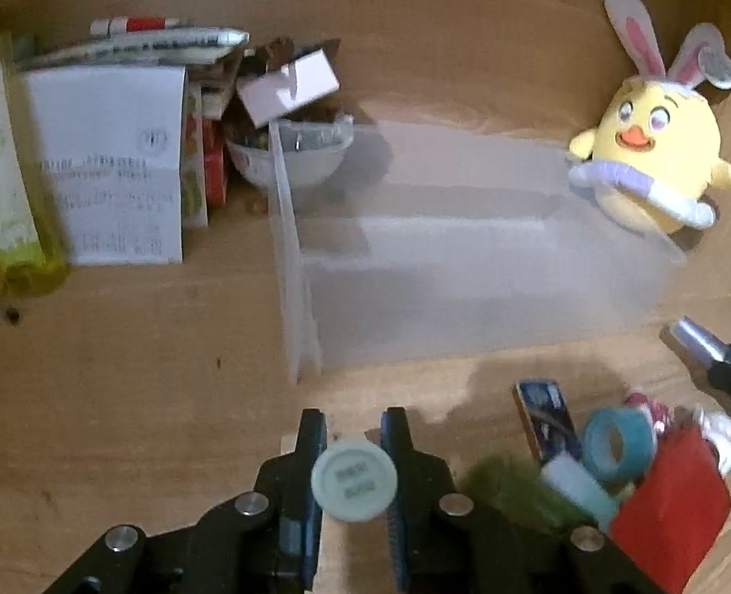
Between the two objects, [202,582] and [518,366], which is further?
[518,366]

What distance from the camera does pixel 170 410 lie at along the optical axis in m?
0.189

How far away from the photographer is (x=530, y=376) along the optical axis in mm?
237

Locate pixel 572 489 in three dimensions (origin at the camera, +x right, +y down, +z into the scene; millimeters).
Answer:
(96, 88, 167)

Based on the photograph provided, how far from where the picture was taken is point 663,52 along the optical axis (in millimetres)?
359

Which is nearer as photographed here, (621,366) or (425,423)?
(425,423)

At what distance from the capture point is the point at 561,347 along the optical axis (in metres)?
0.258

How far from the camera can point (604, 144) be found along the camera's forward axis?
15.65 inches

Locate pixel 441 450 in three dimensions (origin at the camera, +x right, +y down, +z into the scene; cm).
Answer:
(3.7, 7.3, 19.4)

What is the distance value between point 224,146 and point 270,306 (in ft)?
0.454

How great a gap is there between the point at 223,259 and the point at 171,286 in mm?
42

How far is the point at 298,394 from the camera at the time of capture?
0.682 feet

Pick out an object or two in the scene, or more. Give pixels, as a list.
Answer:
- bin (461, 282)

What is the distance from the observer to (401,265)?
175mm

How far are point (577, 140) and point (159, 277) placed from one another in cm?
46.8

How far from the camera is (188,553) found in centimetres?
5.8

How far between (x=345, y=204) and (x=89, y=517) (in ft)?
0.901

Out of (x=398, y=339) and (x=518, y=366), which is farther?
(x=518, y=366)
